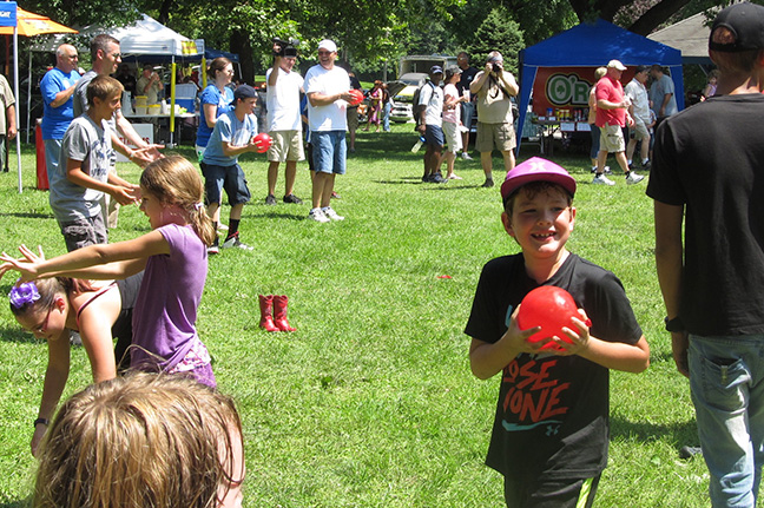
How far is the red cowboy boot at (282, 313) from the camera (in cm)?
626.2
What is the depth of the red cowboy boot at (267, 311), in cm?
628.9
